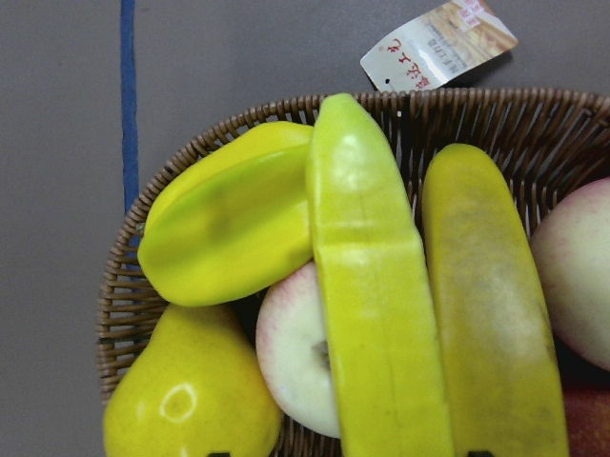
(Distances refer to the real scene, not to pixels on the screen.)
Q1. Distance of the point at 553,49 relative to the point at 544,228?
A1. Around 4.4 in

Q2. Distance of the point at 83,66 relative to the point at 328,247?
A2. Around 8.8 in

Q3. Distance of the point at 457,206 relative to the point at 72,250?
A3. Around 8.8 in

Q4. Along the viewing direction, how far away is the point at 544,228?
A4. Around 7.1 in

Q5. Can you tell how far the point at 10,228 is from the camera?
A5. Around 10.8 in

